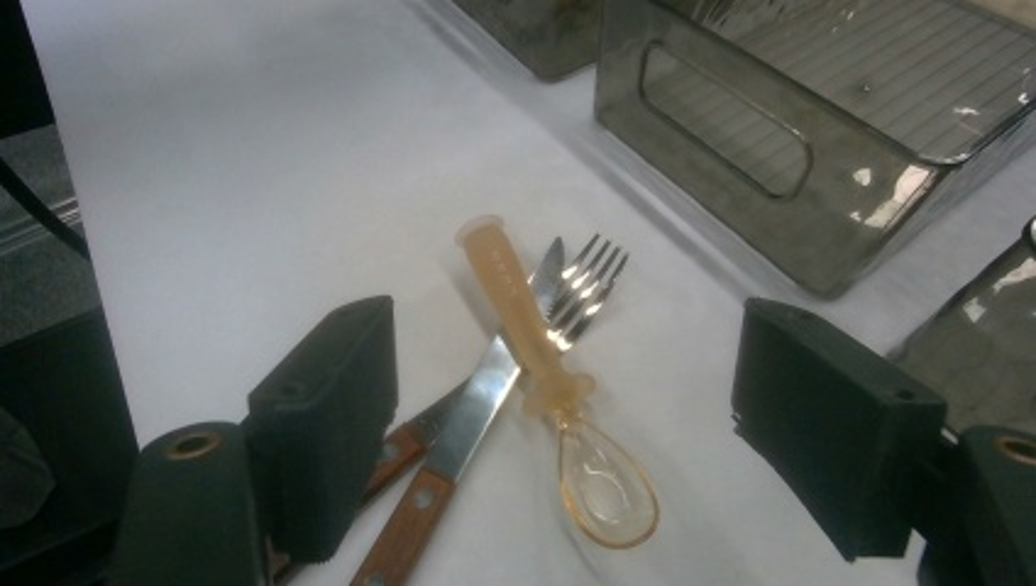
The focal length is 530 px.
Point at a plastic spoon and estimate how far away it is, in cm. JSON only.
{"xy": [609, 496], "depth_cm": 17.7}
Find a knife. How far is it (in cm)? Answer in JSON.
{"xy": [394, 555], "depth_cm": 16.0}
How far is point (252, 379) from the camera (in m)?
0.20
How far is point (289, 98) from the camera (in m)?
0.30
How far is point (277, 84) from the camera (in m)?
0.31
